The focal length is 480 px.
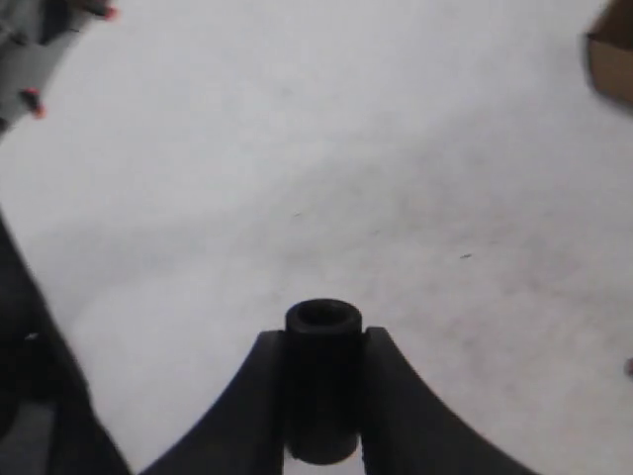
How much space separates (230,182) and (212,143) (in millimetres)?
53

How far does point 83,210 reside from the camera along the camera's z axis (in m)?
0.512

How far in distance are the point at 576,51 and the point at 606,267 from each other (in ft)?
0.473

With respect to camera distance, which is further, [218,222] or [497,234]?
[218,222]

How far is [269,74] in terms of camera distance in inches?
17.64

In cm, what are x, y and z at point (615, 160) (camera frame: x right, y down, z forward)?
(16.9, -3.2, 27.8)

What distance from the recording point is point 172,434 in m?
0.355

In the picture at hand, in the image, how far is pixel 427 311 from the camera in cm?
29.7

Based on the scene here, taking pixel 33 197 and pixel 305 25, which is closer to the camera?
pixel 305 25

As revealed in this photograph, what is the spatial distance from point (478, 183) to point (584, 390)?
0.131 m

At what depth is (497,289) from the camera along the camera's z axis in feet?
0.925

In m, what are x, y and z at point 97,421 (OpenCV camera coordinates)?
(-0.175, 0.161, 0.386)

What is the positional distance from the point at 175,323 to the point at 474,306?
0.236m

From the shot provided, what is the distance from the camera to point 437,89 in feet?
1.163

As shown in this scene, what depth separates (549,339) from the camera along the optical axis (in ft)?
0.854

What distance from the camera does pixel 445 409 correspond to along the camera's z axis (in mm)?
79

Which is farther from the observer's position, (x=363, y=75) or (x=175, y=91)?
(x=175, y=91)

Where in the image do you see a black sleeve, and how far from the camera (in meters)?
(323, 389), 0.103 meters
